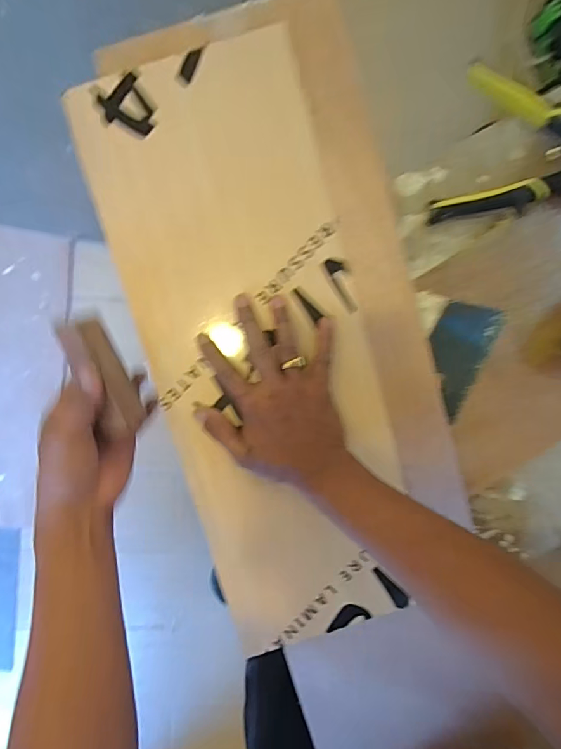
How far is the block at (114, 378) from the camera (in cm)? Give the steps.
Endpoints: (73, 320), (132, 434)
Real span ≈ 11.4 cm
Span in pixels = √((132 − 73)² + (434 − 320)²) = 128 px
Focal length ≈ 460 px
Distance from the camera = focal length × real span / span in pixels = 460 × 11.4 / 128 = 41.0 cm
